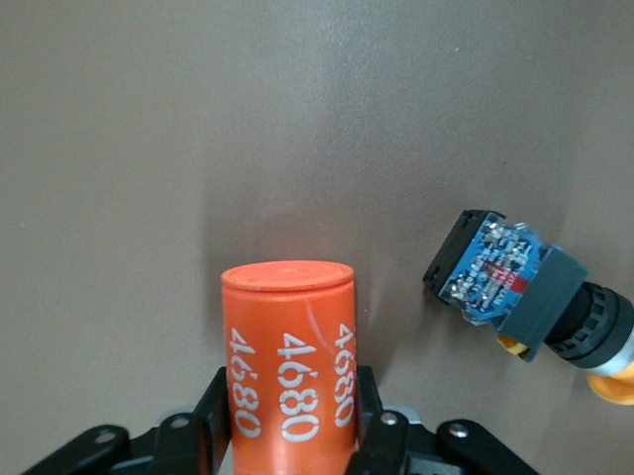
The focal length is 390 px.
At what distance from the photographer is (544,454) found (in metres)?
0.157

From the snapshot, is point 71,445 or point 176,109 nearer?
point 71,445

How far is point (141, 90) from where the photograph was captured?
0.154 m

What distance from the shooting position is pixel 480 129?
0.146 m

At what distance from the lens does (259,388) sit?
0.121 metres

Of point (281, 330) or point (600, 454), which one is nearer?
point (281, 330)

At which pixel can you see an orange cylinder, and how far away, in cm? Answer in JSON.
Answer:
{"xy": [289, 372], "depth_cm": 11.9}

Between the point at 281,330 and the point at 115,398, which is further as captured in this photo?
the point at 115,398

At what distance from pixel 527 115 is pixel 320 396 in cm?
12.7

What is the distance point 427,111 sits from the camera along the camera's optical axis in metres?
0.146

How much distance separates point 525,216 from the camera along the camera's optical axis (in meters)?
0.148

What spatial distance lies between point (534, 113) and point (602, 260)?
0.063 metres

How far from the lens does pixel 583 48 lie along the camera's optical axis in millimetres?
140

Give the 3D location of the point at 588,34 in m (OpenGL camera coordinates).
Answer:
(0.098, 0.076, -0.139)

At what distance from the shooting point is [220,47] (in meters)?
0.150

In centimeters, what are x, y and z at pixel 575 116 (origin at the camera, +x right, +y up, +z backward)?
(9.5, 4.7, -14.2)

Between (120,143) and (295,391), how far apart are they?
121 millimetres

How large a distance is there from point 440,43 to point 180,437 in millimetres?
159
